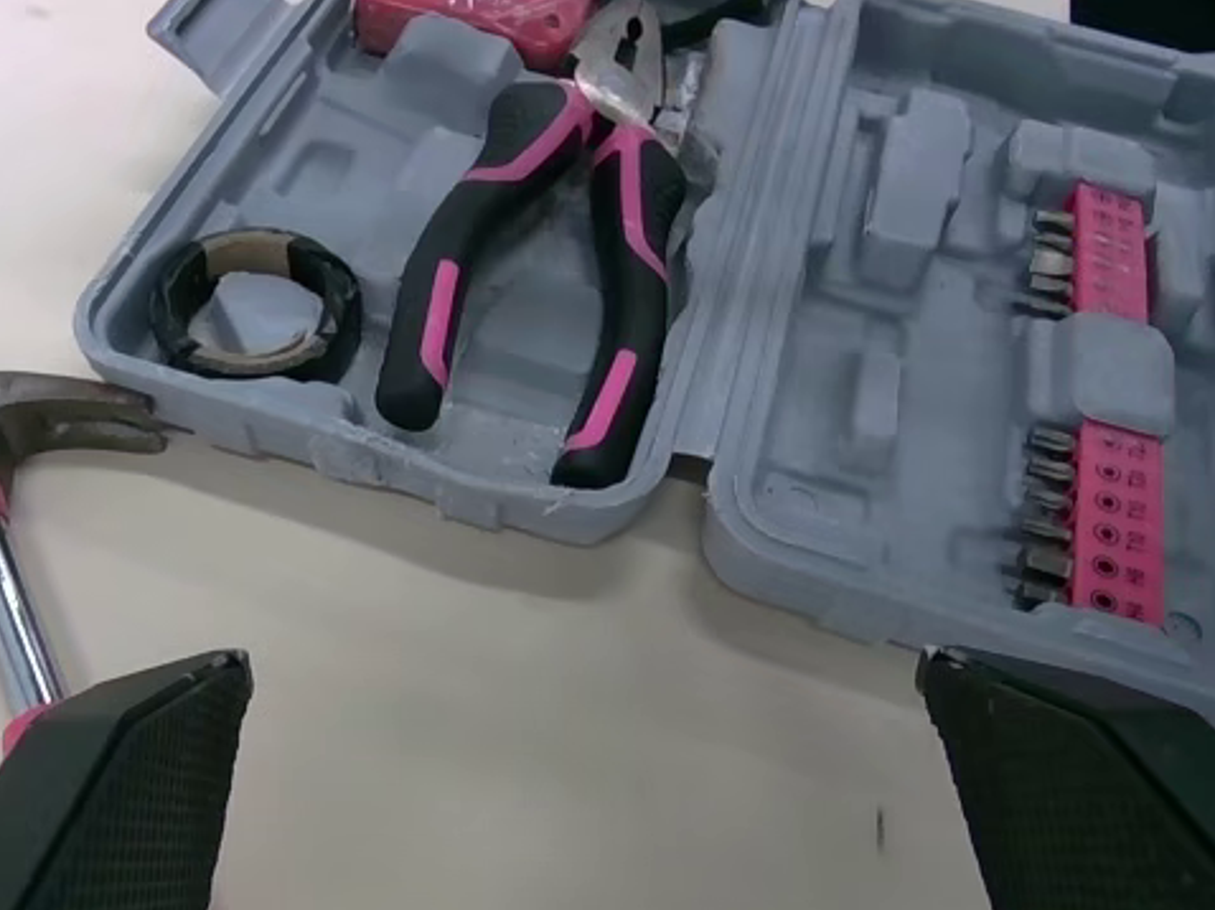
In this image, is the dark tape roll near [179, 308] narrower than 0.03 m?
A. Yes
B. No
B
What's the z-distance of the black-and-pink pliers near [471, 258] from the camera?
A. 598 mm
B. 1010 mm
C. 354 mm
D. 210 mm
D
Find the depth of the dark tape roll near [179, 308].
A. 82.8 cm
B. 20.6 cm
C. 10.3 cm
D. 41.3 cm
B
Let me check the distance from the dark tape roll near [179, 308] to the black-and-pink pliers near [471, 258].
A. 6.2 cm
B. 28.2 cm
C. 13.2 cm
A
